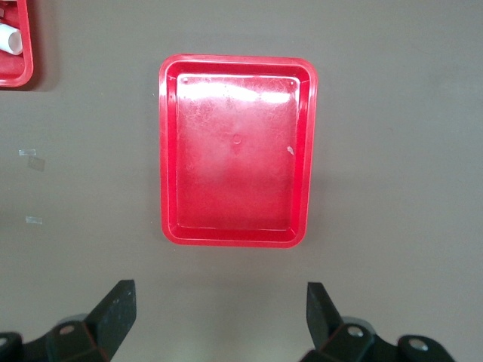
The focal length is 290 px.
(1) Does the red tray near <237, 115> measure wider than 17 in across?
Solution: No.
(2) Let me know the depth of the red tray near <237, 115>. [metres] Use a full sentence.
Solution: The estimated depth of the red tray near <237, 115> from the camera is 0.523 m.
